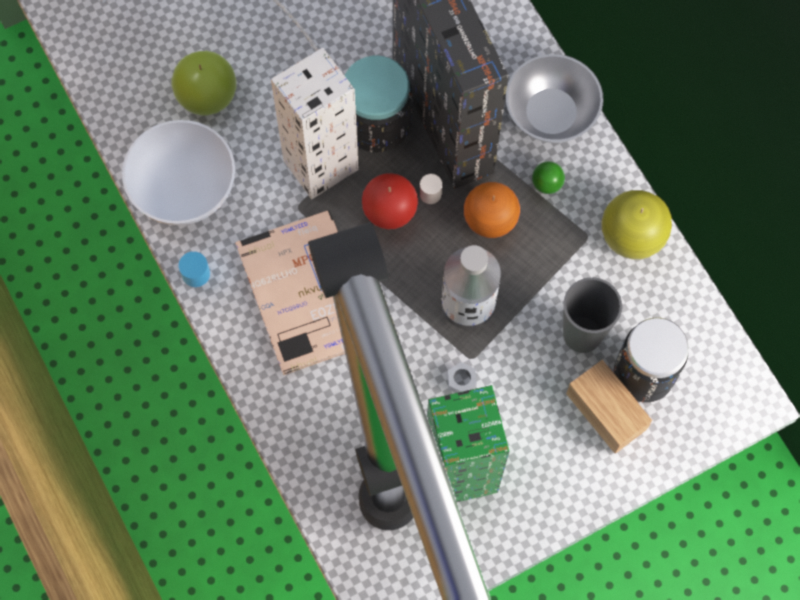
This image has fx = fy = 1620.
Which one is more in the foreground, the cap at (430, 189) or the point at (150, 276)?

The cap at (430, 189).

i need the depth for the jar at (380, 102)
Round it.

Approx. 1.9 m.

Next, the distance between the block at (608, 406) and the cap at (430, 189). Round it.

Approx. 0.3 m.

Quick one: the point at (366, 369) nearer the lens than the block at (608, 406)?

Yes.

